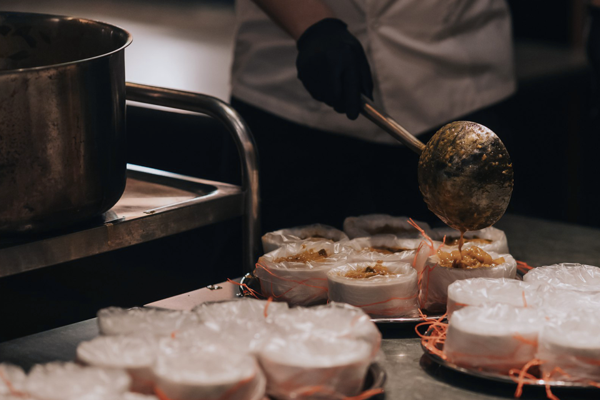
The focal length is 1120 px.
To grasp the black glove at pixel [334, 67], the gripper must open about 0.10 m.
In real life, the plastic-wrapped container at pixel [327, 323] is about 0.12 m long.
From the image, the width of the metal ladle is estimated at 0.12 m.
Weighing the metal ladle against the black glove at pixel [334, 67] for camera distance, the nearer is the metal ladle.
